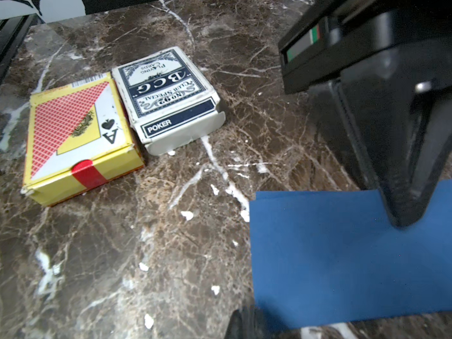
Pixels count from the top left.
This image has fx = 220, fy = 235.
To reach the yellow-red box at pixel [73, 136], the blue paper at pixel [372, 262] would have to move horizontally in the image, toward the left.
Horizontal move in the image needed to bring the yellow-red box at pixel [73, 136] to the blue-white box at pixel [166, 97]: right.
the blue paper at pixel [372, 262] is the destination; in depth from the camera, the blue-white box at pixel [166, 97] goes closer
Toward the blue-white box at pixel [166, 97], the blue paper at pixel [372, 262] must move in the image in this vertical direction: up.
